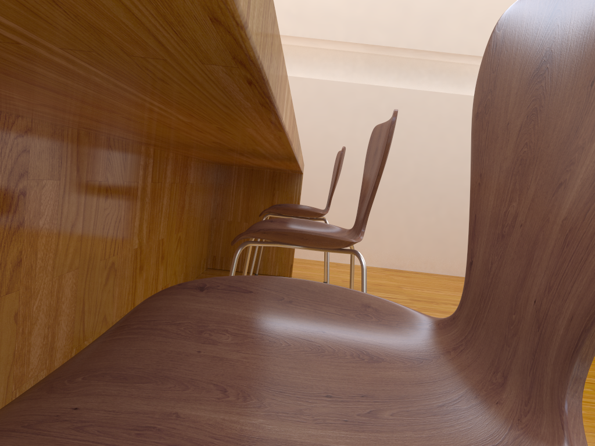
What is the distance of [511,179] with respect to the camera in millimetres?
394

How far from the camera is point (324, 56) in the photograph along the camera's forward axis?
3.62 metres

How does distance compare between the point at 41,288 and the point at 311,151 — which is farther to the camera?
the point at 311,151

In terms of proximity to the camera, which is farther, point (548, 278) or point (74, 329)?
point (74, 329)

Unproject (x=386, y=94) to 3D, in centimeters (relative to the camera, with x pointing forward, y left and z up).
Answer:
(342, -59, 85)

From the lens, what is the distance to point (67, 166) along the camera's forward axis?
3.40ft

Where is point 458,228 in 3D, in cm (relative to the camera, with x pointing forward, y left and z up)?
(347, -109, -4)

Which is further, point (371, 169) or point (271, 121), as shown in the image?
point (371, 169)

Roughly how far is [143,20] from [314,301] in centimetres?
35

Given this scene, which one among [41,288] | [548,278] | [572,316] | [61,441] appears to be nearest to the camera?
[61,441]

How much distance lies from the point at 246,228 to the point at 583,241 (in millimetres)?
2498

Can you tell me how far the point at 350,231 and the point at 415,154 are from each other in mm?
2194

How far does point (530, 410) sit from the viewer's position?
273 mm

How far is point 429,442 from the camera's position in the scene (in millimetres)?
280

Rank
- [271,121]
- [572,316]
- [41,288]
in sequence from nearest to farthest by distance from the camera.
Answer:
[572,316] < [271,121] < [41,288]

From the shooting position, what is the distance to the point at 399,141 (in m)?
3.44

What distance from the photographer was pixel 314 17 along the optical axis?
134 inches

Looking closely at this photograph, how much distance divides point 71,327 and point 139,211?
0.46 metres

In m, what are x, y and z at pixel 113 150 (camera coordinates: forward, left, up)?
(1.26, 0.45, 0.18)

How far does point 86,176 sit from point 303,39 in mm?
2641

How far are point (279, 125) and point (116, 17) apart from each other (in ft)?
1.14

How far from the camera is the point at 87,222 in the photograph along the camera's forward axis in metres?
1.16

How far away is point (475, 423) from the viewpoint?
295 mm
